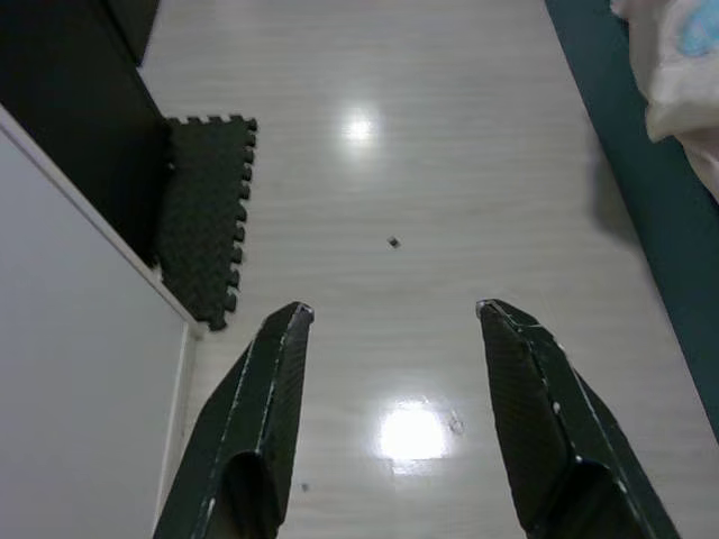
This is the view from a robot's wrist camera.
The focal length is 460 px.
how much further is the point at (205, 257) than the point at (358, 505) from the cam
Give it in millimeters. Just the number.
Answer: 229
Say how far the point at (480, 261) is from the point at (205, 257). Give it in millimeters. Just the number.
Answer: 550
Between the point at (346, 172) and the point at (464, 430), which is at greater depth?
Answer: point at (346, 172)
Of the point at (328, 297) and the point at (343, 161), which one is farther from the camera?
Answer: point at (343, 161)
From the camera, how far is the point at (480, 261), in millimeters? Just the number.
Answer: 900
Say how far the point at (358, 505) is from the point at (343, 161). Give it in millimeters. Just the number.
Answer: 707
